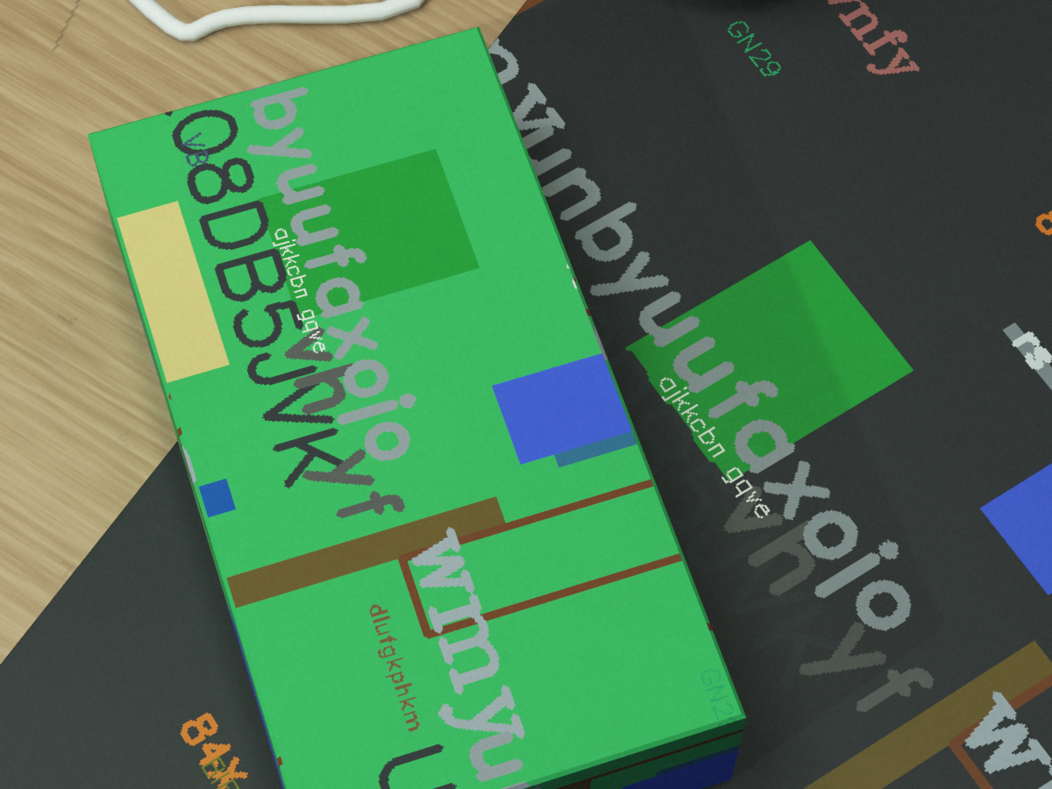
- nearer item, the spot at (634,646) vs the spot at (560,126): the spot at (634,646)
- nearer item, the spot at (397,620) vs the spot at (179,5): the spot at (397,620)
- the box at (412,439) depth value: 54.9 cm
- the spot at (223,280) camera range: 56.5 cm
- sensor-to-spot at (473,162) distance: 57.8 cm
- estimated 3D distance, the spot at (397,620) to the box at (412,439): 4.0 cm
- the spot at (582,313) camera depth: 56.2 cm
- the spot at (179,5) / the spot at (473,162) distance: 10.7 cm
